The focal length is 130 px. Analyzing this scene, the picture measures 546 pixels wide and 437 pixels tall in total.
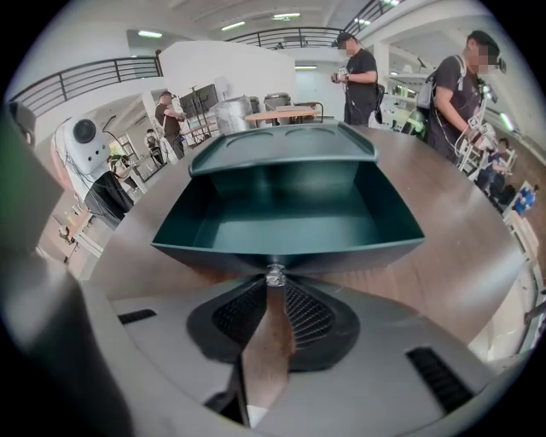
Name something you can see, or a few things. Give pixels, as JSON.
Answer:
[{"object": "drawer knob", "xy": [275, 273]}]

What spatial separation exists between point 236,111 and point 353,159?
2.626 meters

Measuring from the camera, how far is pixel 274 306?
0.104 metres

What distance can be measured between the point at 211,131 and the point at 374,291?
4.211 meters

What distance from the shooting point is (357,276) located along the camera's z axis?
0.108 meters

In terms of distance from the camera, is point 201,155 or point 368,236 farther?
point 201,155

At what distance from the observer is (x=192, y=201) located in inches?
6.37

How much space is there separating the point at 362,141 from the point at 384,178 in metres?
0.070

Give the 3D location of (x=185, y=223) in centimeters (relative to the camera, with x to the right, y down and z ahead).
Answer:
(-11.8, 1.1, 15.0)

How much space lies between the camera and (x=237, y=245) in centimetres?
15.0

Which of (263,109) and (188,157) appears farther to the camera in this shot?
(263,109)

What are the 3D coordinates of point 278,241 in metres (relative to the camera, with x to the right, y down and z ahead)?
(0.004, 0.031, 0.146)

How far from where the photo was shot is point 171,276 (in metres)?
0.125

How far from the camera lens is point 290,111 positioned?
123.1cm

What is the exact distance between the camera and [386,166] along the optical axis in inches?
9.28

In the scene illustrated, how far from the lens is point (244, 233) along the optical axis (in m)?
0.159

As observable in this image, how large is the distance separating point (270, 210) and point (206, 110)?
166.37 inches

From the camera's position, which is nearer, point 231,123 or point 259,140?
point 259,140
